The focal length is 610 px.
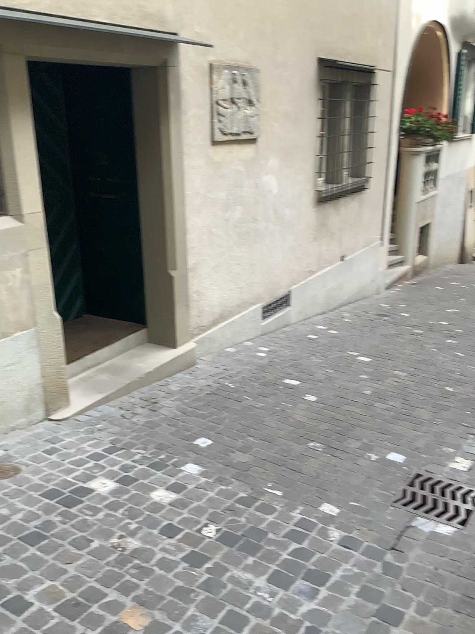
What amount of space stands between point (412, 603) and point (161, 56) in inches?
146

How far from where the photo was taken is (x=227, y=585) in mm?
2371

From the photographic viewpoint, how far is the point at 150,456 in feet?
11.3

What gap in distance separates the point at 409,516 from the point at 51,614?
177 cm

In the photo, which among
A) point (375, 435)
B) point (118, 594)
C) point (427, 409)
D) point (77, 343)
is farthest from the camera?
point (77, 343)

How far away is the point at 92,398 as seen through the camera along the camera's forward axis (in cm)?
412

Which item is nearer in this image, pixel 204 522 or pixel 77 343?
pixel 204 522

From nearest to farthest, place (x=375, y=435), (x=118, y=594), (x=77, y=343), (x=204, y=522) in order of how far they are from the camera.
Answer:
(x=118, y=594) → (x=204, y=522) → (x=375, y=435) → (x=77, y=343)

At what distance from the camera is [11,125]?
3375 mm

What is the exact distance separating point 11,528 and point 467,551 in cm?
203

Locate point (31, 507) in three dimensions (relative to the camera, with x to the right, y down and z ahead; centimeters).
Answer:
(-95, 88, 279)

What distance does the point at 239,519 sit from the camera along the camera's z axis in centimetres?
287

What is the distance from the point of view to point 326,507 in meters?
3.05

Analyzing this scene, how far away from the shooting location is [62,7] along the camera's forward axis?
11.6ft

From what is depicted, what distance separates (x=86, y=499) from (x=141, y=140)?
2.87 meters

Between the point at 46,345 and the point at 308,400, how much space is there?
1.91 m

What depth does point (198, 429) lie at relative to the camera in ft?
12.7

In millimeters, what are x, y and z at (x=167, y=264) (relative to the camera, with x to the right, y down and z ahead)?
(-555, -410, 4844)

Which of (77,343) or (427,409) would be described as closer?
(427,409)

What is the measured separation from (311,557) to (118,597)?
0.85m

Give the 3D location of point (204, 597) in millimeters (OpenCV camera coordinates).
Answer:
(-123, 1054, 2290)

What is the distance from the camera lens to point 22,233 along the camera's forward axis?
137 inches

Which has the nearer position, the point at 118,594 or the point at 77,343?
the point at 118,594
